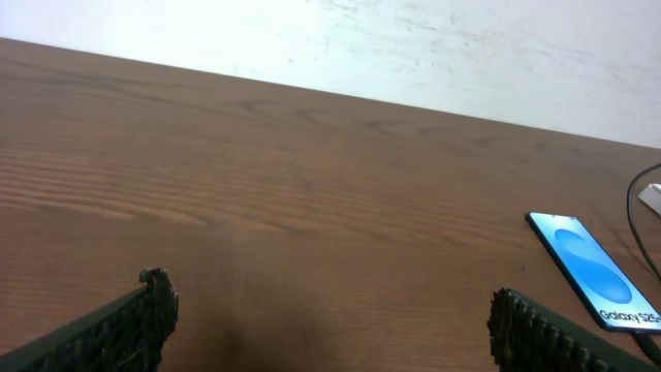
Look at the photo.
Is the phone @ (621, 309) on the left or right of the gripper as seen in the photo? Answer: Right
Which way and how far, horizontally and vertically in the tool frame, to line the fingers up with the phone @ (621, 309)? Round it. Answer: Right 11 inches, down 7 inches
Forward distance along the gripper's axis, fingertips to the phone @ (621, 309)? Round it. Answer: Roughly 7 inches
